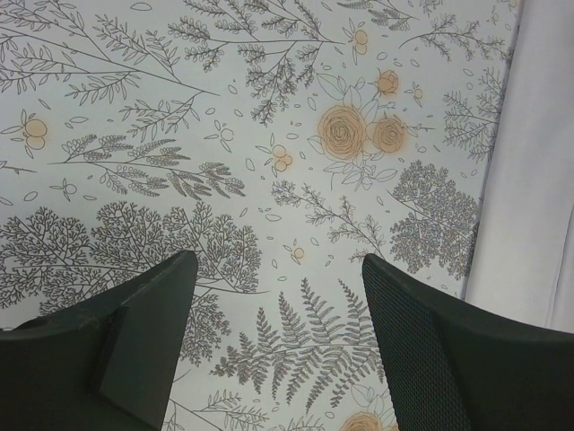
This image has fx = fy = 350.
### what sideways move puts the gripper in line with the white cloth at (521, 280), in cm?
Right by 23.0 centimetres

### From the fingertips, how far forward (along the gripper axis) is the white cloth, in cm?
8.6 centimetres

